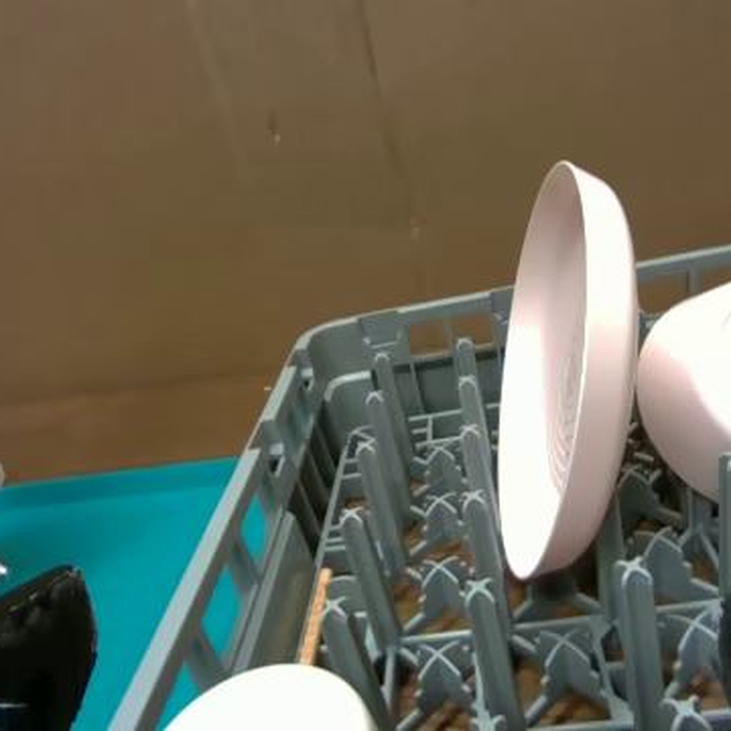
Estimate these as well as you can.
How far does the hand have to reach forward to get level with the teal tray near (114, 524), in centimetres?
31.4 cm

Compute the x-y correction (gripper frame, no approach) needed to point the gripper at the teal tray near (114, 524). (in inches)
left 8.4 in, down 9.3 in

